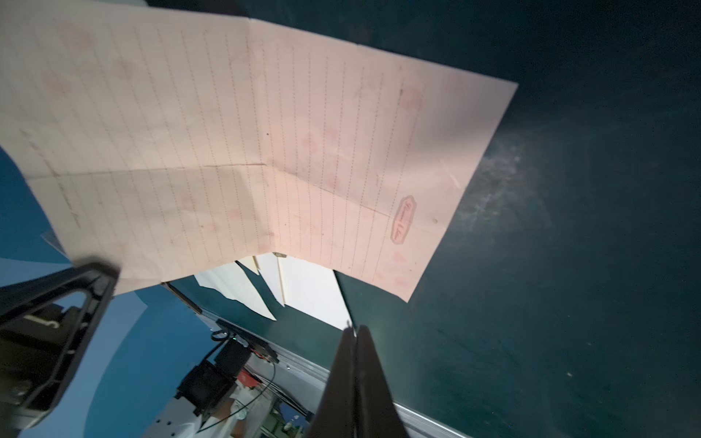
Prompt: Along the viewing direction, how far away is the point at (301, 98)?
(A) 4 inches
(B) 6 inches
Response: A

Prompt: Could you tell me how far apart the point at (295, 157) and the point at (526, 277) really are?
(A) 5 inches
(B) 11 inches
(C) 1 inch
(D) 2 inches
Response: A

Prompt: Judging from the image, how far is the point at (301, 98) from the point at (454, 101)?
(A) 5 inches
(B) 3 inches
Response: B

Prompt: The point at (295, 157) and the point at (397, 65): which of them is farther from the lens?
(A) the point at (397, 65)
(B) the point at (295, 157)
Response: B

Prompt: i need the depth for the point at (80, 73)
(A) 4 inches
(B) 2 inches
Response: A

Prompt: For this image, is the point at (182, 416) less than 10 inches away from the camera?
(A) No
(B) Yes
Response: A

